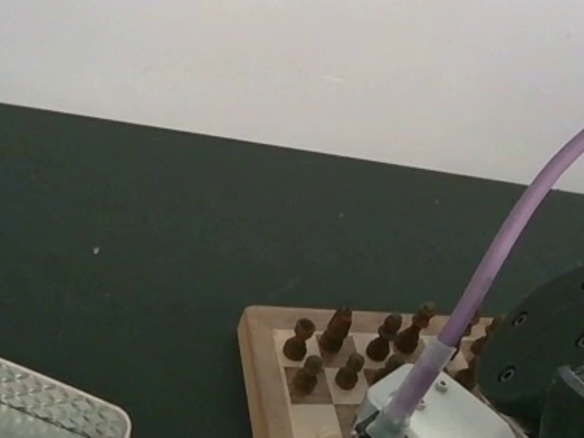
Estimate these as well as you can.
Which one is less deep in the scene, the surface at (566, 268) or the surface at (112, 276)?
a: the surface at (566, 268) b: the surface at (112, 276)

b

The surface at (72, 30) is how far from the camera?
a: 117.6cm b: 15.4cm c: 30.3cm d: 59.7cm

d

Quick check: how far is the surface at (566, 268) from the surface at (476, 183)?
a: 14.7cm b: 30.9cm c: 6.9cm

a

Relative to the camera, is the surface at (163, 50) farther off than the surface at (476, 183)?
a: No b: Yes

a

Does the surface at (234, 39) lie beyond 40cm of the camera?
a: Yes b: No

a

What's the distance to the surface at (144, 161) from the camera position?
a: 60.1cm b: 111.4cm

a

